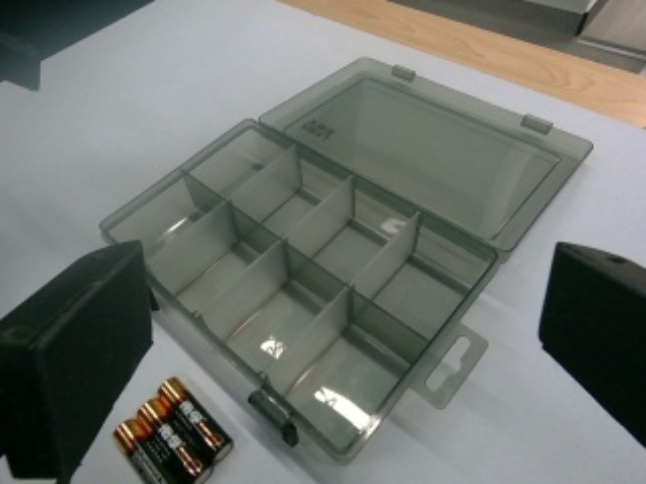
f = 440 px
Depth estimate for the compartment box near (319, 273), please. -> It's 239 mm away.
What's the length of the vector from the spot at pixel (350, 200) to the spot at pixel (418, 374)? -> Close to 124 mm.
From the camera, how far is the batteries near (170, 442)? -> Somewhere near 212 mm.
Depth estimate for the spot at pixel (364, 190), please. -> That's 280 mm.
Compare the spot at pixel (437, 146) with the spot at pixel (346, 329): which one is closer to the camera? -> the spot at pixel (346, 329)
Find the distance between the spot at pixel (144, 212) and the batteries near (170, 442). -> My estimate is 141 mm.
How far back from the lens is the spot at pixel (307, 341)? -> That's 220 mm.
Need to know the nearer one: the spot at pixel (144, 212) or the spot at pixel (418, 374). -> Pretty sure it's the spot at pixel (418, 374).
